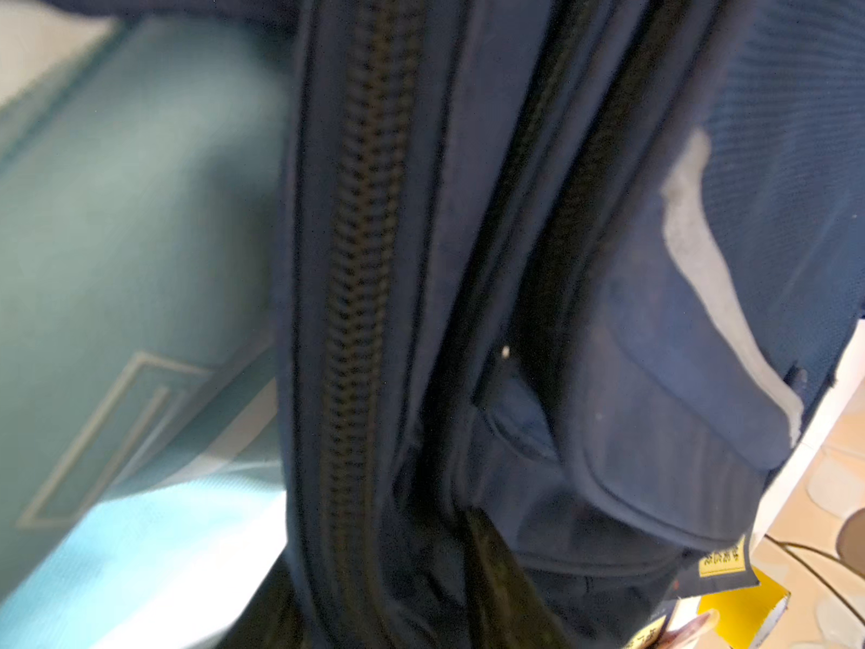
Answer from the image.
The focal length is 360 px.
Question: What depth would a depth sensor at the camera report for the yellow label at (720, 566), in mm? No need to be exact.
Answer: about 325 mm

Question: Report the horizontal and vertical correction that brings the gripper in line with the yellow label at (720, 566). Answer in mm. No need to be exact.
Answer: right by 291 mm, then down by 242 mm

